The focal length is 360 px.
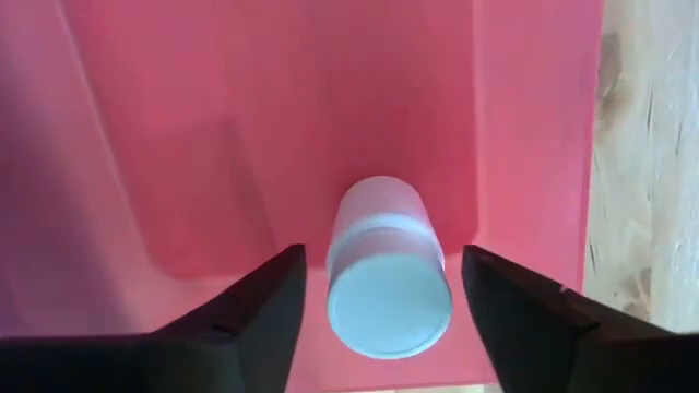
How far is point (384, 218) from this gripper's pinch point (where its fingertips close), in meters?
0.012

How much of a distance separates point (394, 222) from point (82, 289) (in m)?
0.174

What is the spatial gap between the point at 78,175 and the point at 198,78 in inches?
2.91

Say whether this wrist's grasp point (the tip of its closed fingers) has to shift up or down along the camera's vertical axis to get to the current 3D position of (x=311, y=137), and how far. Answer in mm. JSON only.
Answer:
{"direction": "up", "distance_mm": 46}

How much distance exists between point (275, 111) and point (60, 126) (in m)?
0.095

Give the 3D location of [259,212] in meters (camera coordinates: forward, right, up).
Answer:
(0.170, -0.045, -0.007)

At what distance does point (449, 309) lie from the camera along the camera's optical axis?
0.097m

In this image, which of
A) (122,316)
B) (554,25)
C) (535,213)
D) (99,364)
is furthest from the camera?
(122,316)

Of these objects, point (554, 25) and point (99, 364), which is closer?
point (99, 364)

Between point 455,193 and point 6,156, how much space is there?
0.203 metres

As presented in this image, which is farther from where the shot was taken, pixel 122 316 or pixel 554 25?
pixel 122 316

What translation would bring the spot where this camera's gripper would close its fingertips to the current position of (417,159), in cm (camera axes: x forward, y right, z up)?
(5.0, 1.8, 3.5)

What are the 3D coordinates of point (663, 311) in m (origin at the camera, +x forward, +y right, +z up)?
(0.176, 0.156, -0.057)

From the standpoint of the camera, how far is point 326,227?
0.171m

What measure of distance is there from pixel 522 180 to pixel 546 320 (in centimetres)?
10.6

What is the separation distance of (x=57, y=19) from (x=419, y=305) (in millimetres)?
179

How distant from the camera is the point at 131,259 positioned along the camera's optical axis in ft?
0.578

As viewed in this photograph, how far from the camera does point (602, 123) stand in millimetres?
151

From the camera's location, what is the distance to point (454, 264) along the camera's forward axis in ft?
0.568

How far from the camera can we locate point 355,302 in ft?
0.318

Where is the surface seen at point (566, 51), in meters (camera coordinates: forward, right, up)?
(0.143, 0.086, 0.059)

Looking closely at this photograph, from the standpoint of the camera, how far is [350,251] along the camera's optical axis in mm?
102

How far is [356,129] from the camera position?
15.6 cm

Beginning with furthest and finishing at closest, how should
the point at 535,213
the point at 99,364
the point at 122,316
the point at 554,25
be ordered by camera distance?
1. the point at 122,316
2. the point at 535,213
3. the point at 554,25
4. the point at 99,364

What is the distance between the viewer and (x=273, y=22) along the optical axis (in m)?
0.144

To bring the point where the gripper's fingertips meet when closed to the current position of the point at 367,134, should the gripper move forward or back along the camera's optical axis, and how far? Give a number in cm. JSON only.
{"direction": "forward", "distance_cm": 4.8}

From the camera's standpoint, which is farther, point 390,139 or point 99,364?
point 390,139
